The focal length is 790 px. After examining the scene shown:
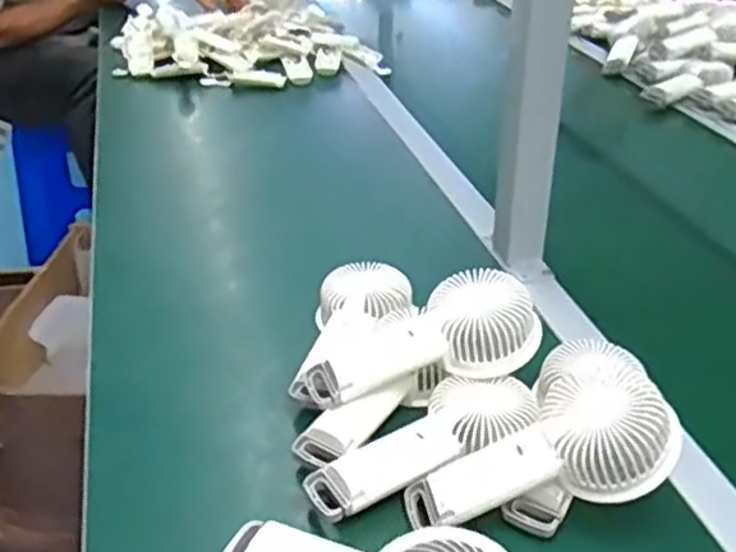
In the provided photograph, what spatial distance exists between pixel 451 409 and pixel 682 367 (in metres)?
0.674

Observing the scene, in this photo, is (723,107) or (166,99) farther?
(166,99)

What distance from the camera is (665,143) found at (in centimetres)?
117.3

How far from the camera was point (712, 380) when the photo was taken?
1.088m

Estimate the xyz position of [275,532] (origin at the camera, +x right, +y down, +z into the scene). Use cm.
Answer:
(-5.7, 15.9, 49.5)

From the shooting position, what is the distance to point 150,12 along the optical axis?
1367 mm

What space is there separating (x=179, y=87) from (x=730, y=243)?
85.1 centimetres

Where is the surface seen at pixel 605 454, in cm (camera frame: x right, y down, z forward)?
(14.8, 11.1, 48.9)

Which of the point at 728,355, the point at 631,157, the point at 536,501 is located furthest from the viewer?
the point at 631,157

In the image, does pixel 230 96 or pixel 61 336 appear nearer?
pixel 61 336

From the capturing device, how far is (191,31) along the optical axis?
1.300 m

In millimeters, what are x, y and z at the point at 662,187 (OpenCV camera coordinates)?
(433, -131, 1149)

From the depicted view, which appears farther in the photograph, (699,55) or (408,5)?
(408,5)

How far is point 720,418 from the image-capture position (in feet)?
3.548

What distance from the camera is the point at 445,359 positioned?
592mm

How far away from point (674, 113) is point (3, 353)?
98.9 cm

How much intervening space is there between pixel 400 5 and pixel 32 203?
1230mm

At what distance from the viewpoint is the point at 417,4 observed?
2.464 m

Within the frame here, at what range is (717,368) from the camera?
3.553 feet

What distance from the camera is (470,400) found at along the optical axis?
57.1 centimetres

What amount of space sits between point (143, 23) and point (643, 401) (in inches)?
43.64

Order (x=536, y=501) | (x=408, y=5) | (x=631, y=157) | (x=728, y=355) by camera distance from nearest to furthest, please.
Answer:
(x=536, y=501) → (x=728, y=355) → (x=631, y=157) → (x=408, y=5)

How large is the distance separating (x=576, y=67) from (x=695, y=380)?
589 mm
